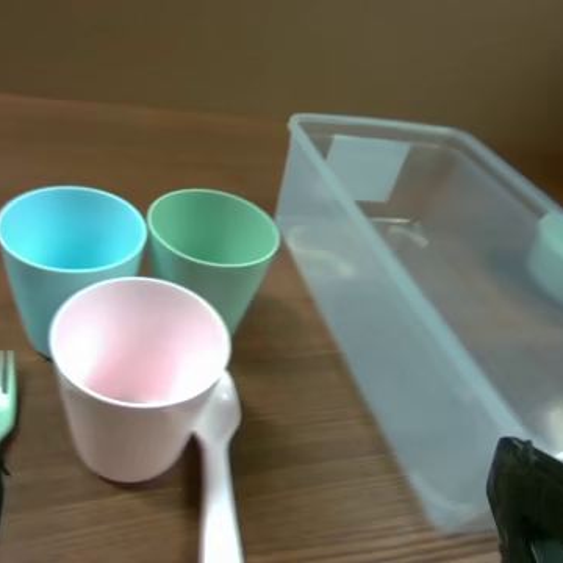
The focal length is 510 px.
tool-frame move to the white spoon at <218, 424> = Left: 2 cm; down: 12 cm; forward: 15 cm.
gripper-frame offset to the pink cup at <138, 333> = Left: 5 cm; down: 6 cm; forward: 14 cm.
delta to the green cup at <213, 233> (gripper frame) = Left: 2 cm; down: 5 cm; forward: 24 cm.
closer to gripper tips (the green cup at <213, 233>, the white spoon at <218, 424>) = The white spoon.
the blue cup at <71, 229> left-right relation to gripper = Left.
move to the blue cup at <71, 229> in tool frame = Left: 10 cm; down: 3 cm; forward: 21 cm.
